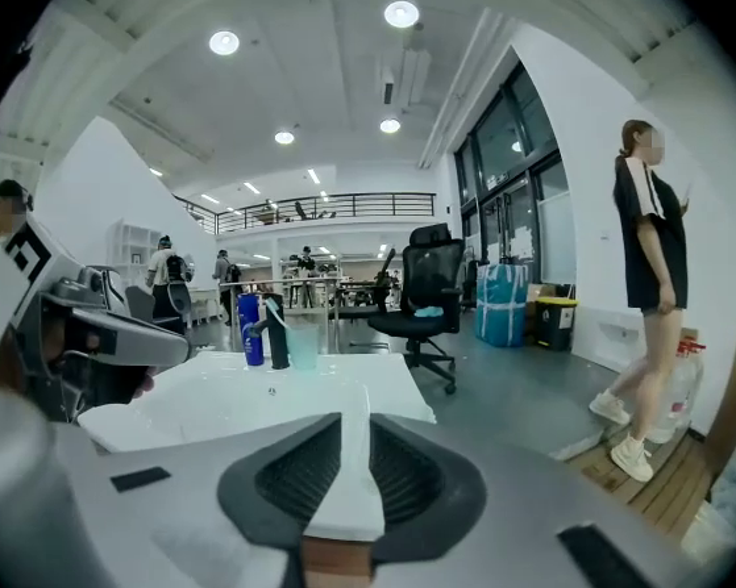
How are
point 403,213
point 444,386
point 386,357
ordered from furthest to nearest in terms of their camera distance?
point 403,213, point 444,386, point 386,357

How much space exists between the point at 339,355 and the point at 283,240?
6050 millimetres

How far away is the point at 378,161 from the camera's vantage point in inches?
212.03

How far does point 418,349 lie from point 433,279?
524 millimetres

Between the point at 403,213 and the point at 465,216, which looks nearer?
the point at 465,216

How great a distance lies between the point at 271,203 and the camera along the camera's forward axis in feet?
18.567

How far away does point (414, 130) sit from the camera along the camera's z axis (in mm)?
4614

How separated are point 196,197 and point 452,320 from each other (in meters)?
8.724

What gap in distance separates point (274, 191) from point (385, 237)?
3867mm

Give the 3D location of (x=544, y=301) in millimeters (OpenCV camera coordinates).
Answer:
(1890, 43, 1751)

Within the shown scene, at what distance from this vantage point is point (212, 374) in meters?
0.375

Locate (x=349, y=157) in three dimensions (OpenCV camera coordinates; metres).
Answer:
(-0.498, -3.987, 5.235)

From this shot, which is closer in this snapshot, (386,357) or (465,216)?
(386,357)

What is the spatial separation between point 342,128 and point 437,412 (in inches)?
248.92

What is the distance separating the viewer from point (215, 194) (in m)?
5.487

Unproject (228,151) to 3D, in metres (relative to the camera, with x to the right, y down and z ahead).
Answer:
(-4.003, -4.295, 4.498)

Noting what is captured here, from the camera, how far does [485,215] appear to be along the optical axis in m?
3.868

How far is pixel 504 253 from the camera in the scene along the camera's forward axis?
3.263 metres

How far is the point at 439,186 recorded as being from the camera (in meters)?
5.286

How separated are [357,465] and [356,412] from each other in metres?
0.109

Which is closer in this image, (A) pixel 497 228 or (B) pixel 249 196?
(A) pixel 497 228

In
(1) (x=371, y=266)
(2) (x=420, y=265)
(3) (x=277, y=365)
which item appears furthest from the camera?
(1) (x=371, y=266)

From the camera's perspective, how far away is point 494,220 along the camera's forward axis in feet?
11.727
